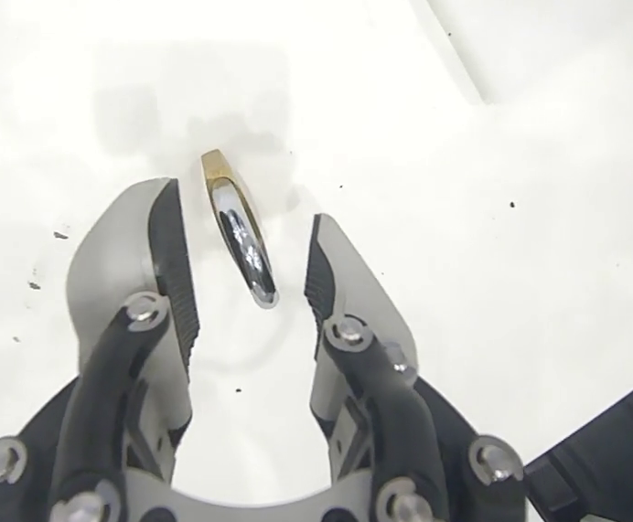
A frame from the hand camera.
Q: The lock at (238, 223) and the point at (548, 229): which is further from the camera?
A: The point at (548, 229).
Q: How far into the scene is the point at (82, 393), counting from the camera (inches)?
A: 3 in.
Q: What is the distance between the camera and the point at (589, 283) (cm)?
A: 24 cm.
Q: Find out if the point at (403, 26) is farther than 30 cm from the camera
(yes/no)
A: No.
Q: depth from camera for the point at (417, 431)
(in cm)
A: 8 cm.
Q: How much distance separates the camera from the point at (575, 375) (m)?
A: 0.26 m.
